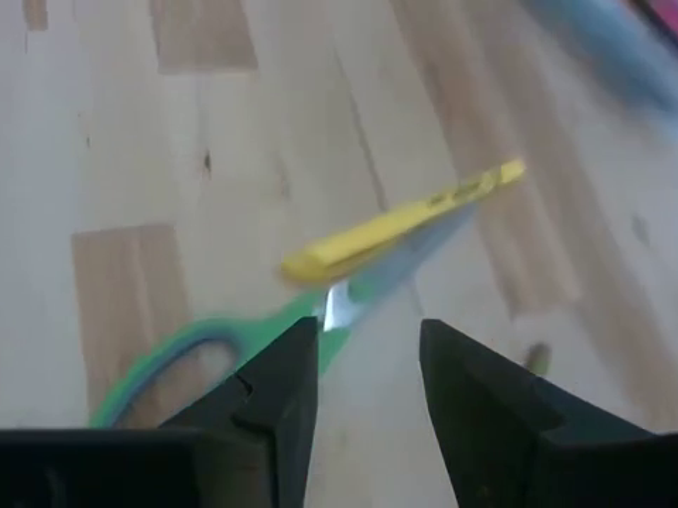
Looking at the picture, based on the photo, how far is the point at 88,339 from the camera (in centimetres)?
16.2

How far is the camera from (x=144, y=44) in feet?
0.692

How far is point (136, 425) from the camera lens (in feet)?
0.512

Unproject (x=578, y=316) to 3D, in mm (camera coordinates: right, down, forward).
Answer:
(116, 31, 225)

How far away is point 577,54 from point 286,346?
29.9 centimetres

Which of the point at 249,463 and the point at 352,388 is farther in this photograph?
the point at 352,388

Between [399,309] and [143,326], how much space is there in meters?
0.103

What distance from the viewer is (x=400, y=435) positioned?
7.13 inches

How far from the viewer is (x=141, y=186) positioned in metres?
0.187

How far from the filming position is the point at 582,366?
0.216m

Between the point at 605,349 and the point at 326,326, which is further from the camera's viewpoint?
the point at 605,349

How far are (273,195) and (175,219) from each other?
4.3 centimetres

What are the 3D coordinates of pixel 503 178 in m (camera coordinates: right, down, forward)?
(0.084, -0.039, 0.238)

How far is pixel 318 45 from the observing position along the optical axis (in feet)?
0.786

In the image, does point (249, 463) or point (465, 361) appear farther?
point (465, 361)

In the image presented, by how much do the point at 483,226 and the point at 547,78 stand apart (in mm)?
120

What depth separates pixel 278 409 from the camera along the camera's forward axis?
0.208ft

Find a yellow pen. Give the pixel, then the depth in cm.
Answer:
(411, 219), 21.1 cm
